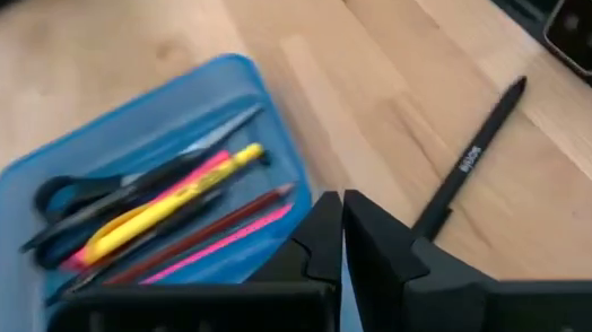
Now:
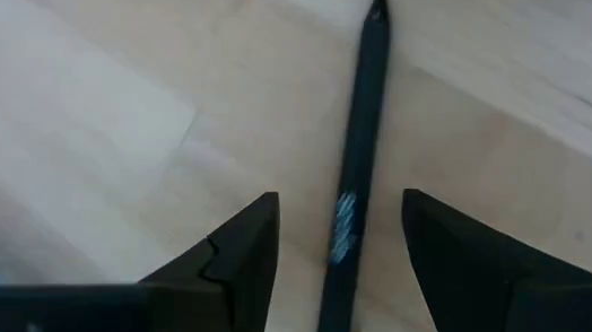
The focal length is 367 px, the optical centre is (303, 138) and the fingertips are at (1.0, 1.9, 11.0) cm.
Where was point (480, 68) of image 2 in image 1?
[556, 126]
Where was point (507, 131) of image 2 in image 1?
[557, 159]
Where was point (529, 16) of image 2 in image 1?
[590, 116]
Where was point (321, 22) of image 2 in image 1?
[488, 78]
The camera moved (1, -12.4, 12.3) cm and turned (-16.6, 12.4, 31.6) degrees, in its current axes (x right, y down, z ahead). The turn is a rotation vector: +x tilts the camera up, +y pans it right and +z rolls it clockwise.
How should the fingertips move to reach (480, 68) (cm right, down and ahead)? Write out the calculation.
In image 1: (556, 126)
Lens distortion: small
Corrected for the turn = (556, 126) rotated by (16.6, -12.4, -31.6) degrees = (404, -84)
Shift in y = -84 - 68 = -152 px
Pixels from centre = -84 - 138 = -222 px
Depth = (focal length · move down - pixels from centre · move ahead) / shift = (367 · (-12.4) - (-222) · 12.3) / (-152) = (-4550.8 - (-2730.6)) / (-152) = -1820.2 / (-152) = 12.0 cm
Right of the camera = (x - centre x) · depth / focal length = (480 - 303) · 12.0 / 367 = 5.8 cm
Down from the camera = (y - centre y) · depth / focal length = (68 - 138) · 12.0 / 367 = -2.3 cm
From the fingertips = (right, down, depth) - fingertips = (5.8, -2.3, 12.0) - (1.0, 1.9, 11.0) = (4.8, -4.2, 1.0) cm
Between the fingers? no
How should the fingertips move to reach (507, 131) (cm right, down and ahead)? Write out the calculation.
In image 1: (557, 159)
Lens distortion: small
Corrected for the turn = (557, 159) rotated by (16.6, -12.4, -31.6) degrees = (417, -53)
Shift in y = -53 - 131 = -184 px
Pixels from centre = -53 - 138 = -191 px
Depth = (focal length · move down - pixels from centre · move ahead) / shift = (367 · (-12.4) - (-191) · 12.3) / (-184) = (-4550.8 - (-2349.3)) / (-184) = -2201.5 / (-184) = 12.0 cm
Right of the camera = (x - centre x) · depth / focal length = (507 - 303) · 12.0 / 367 = 6.7 cm
Down from the camera = (y - centre y) · depth / focal length = (131 - 138) · 12.0 / 367 = -0.2 cm
From the fingertips = (right, down, depth) - fingertips = (6.7, -0.2, 12.0) - (1.0, 1.9, 11.0) = (5.7, -2.1, 1.0) cm
Between the fingers? no
